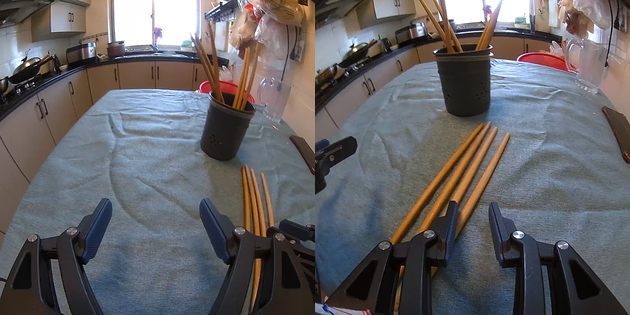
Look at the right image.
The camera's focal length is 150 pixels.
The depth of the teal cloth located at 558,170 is 149 millimetres.
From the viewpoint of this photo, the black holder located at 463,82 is 177 millimetres away.
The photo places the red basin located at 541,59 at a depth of 674 millimetres.
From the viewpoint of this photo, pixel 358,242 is 107 millimetres away.
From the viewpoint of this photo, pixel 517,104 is 237 millimetres away.
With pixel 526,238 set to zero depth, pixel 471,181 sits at 79 millimetres.
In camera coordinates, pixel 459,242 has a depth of 111 millimetres.
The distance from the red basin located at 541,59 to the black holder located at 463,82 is 817 millimetres.
